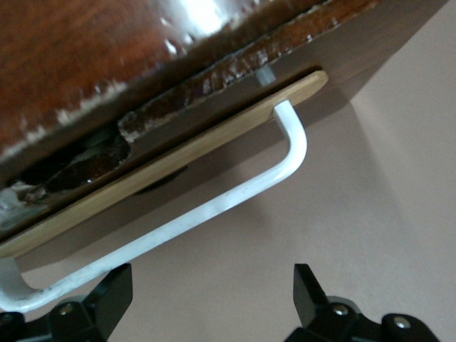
What's the horizontal offset of the handle near (18, 297) from the tool tip in this view? [millimeters] Just the number. Count right as positive.
-90

